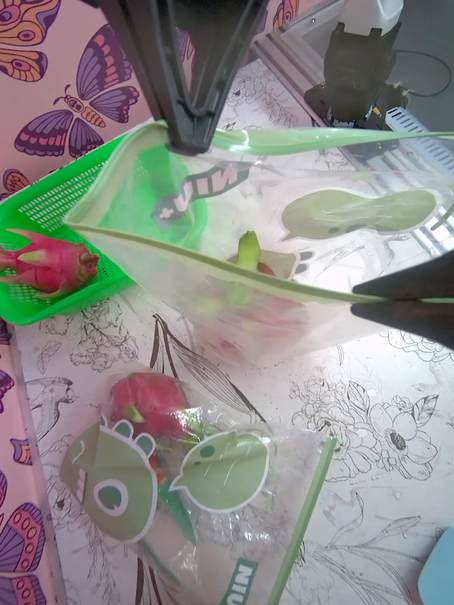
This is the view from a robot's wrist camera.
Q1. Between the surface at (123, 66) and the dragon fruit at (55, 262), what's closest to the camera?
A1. the dragon fruit at (55, 262)

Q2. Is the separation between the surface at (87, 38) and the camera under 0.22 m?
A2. no

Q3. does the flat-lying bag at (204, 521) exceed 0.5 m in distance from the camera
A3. no

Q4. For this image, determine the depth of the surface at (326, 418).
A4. 0.378 m

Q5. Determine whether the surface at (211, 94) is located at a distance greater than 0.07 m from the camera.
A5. yes

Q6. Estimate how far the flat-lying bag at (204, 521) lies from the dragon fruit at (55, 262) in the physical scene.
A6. 0.431 m

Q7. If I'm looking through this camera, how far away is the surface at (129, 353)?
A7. 0.464 m

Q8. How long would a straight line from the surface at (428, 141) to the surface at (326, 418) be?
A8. 0.502 m

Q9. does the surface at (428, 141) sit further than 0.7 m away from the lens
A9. no

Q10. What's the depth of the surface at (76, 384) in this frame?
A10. 0.470 m

